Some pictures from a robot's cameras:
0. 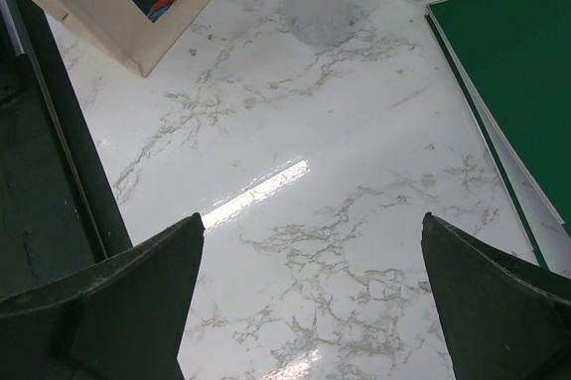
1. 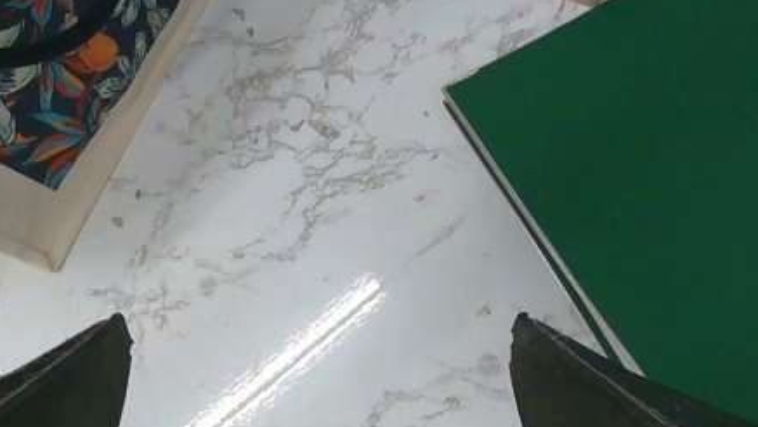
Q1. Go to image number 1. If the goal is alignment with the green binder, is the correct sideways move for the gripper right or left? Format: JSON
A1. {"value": "right"}

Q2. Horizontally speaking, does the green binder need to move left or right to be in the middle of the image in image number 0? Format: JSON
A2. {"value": "left"}

